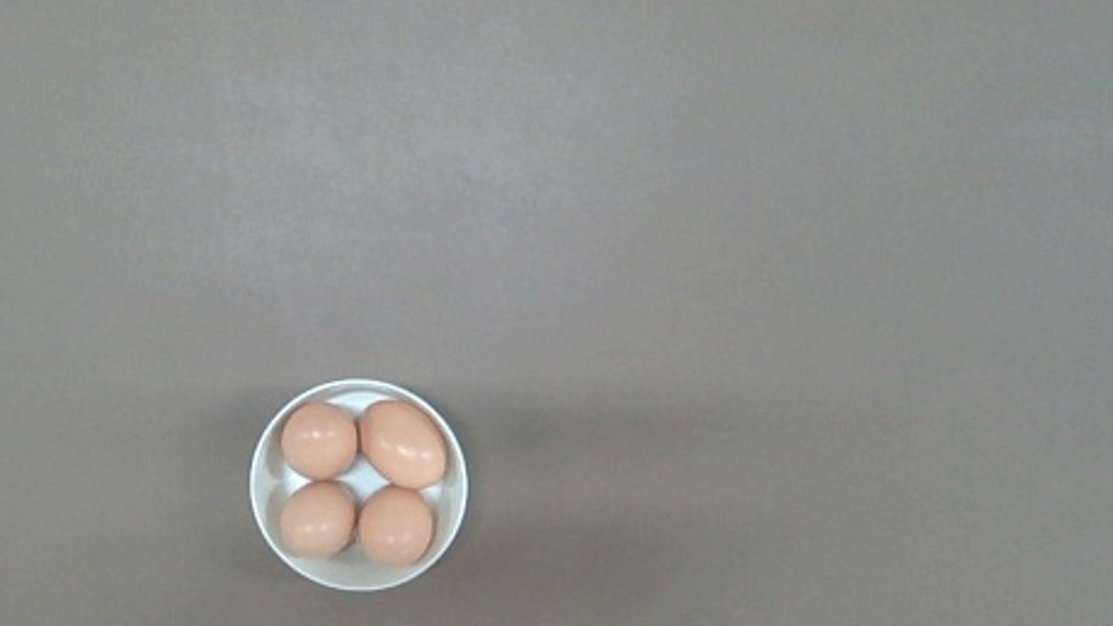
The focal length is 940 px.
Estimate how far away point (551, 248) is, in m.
0.544
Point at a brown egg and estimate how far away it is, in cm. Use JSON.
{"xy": [398, 435], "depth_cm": 51.9}
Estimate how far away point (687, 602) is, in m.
0.575
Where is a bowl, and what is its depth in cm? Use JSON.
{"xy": [275, 479], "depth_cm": 53.4}
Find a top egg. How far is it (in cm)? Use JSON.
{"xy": [323, 430], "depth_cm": 51.0}
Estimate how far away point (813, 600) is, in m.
0.575
